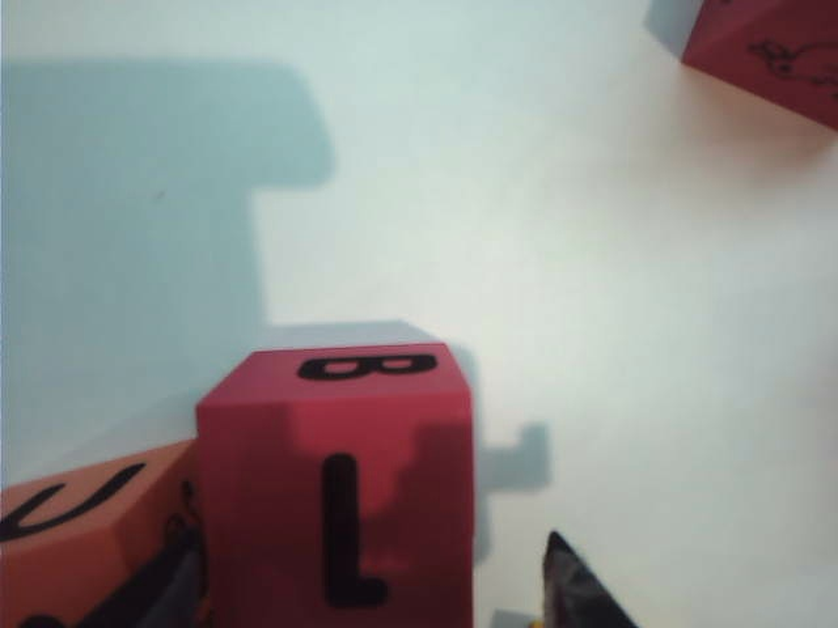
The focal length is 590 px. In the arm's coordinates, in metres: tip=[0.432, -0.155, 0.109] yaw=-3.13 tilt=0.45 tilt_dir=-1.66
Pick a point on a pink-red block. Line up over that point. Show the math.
Pink-red block: at (338, 489)
Spot straight below the gripper: (375, 513)
Offset right in the picture ≈ -0.007 m
Offset up in the picture ≈ 0.005 m
Picture right, in the arm's axes = (cos(yaw), sin(yaw)) = (cos(-3.13), sin(-3.13)) = (-1.000, -0.012)
Picture up, in the arm's axes = (-sin(yaw), cos(yaw)) = (0.012, -1.000)
Move = offset right * picture right + offset up * picture up = -0.007 * (-1.000, -0.012) + 0.005 * (0.012, -1.000) = (0.007, -0.005) m
New position = tip + move = (0.432, -0.155) + (0.007, -0.005) = (0.439, -0.160) m
Length of the move = sqrt(0.007^2 + (-0.005)^2) = 0.009 m
Lined up to begin with (within 0.02 m)? 0.009 < 0.02, so yes
